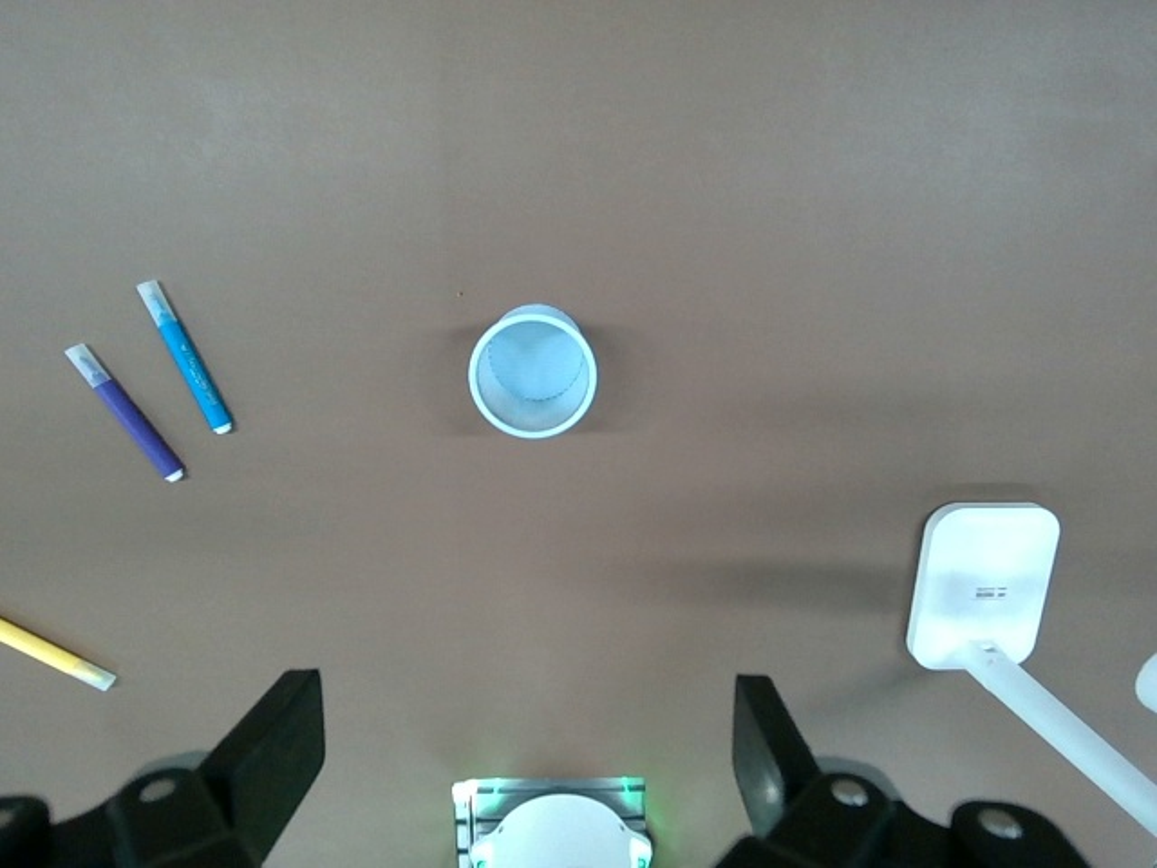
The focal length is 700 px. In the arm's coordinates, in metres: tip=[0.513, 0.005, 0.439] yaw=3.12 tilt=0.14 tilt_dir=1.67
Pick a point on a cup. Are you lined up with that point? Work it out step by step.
Cup: at (532, 362)
Going straight down, the gripper lands at: (555, 380)
Offset right in the image ≈ -0.017 m
Offset up in the image ≈ 0.015 m
Image right, in the arm's axes = (cos(yaw), sin(yaw)) = (cos(3.12), sin(3.12)) = (-1.000, 0.022)
Image up, in the arm's axes = (-sin(yaw), cos(yaw)) = (-0.022, -1.000)
Move = offset right × image right + offset up × image up = -0.017 × (-1.000, 0.022) + 0.015 × (-0.022, -1.000) = (0.017, -0.015) m
Target = tip + move = (0.513, 0.005) + (0.017, -0.015) = (0.530, -0.010) m
Length of the move = √(0.017² + (-0.015)²) = 0.023 m
Lined up (within 0.02 m)? 0.023 ≥ 0.02, so no
